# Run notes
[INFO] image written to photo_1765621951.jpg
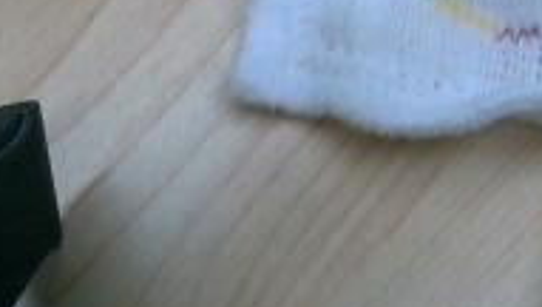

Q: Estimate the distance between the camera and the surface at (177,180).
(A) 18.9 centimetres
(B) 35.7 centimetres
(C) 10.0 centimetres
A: (C) 10.0 centimetres
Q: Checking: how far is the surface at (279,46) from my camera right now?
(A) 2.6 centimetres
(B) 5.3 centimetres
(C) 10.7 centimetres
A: (C) 10.7 centimetres
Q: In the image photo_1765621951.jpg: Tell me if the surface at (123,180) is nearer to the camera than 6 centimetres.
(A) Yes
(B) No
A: (B) No
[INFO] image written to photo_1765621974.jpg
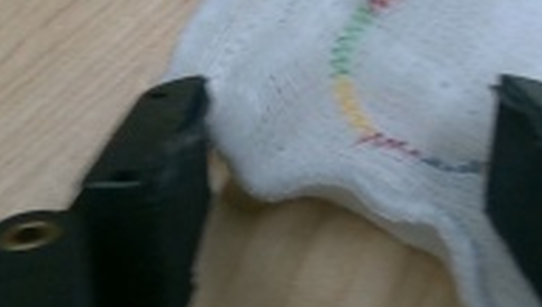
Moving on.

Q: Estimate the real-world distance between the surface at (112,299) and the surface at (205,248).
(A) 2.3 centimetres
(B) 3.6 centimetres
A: (B) 3.6 centimetres
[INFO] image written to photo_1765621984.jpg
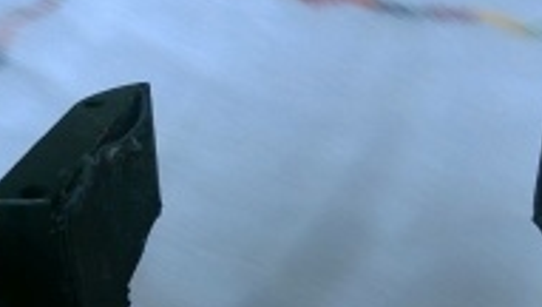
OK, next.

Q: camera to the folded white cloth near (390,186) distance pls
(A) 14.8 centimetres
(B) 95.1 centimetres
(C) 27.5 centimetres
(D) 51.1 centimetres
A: (A) 14.8 centimetres
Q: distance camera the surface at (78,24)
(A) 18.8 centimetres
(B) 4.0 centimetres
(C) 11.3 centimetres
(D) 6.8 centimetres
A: (A) 18.8 centimetres
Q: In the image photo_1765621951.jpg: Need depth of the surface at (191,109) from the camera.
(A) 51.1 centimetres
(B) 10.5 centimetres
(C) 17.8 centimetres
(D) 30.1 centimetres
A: (B) 10.5 centimetres
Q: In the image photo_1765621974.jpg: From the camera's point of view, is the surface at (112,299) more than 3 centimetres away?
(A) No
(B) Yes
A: (B) Yes
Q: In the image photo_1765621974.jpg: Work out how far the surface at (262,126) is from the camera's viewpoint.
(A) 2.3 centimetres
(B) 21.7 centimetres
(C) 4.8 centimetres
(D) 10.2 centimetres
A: (D) 10.2 centimetres
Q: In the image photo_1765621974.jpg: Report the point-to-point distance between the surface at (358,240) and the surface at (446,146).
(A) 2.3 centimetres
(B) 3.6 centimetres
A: (A) 2.3 centimetres
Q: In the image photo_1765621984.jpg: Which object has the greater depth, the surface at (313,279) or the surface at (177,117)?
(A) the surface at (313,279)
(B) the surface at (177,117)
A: (B) the surface at (177,117)
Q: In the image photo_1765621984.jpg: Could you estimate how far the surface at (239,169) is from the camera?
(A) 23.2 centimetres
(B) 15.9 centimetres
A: (B) 15.9 centimetres
